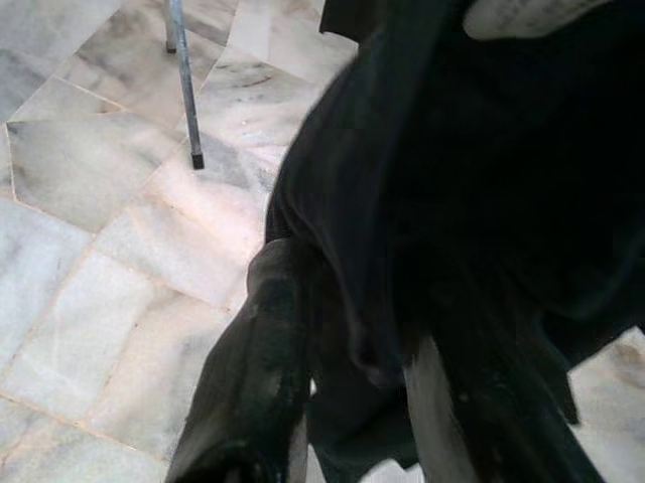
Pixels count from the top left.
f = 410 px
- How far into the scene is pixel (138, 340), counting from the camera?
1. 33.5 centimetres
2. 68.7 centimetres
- 2
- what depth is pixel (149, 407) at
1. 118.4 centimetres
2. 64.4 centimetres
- 2
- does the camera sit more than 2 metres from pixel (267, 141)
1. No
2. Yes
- 1
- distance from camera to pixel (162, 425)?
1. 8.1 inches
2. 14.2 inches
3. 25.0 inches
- 3
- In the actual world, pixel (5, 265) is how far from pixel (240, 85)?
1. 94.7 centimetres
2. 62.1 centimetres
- 2
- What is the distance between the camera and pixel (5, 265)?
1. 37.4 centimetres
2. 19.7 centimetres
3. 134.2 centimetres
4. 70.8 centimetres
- 4
